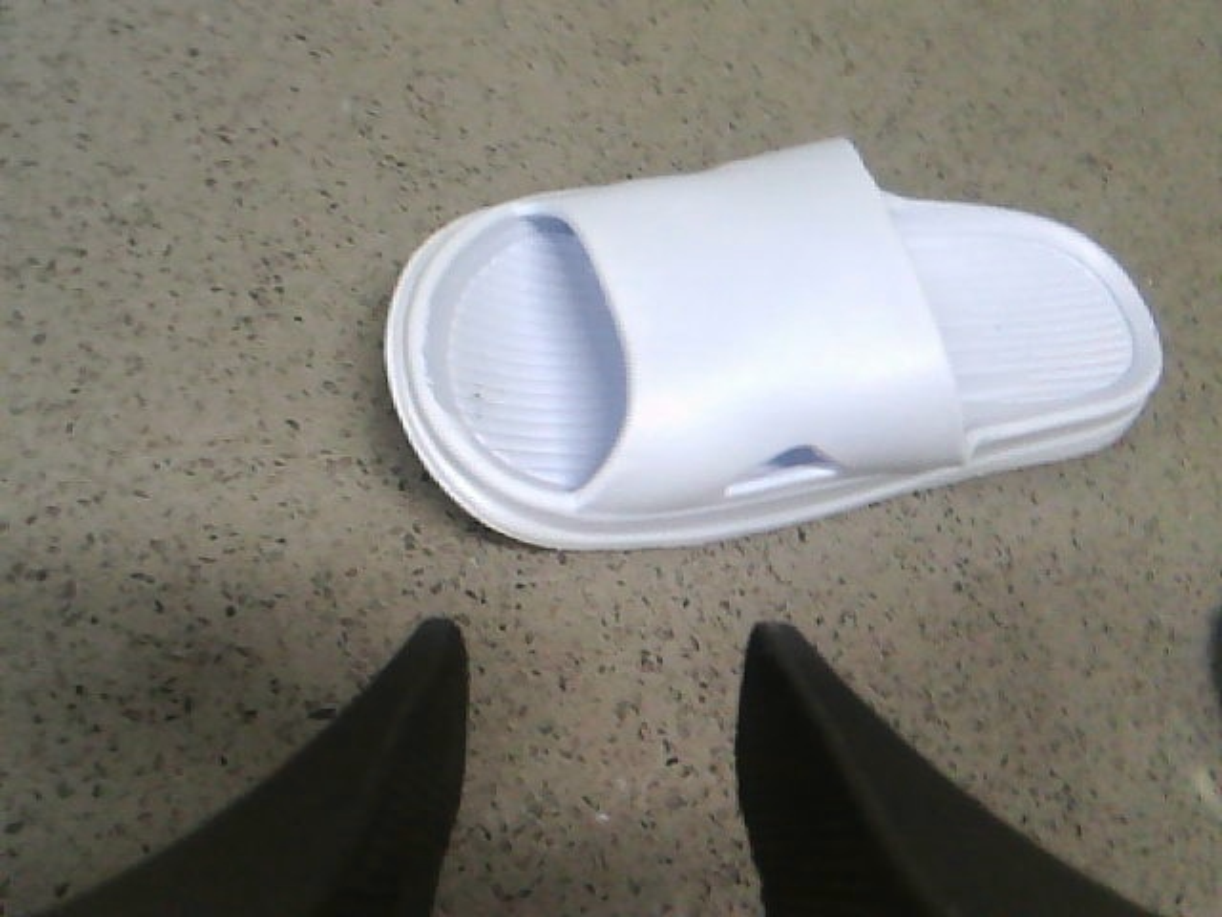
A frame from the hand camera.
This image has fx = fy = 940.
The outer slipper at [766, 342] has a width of 3.6 inches.
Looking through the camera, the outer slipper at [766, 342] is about 8.4 inches away.
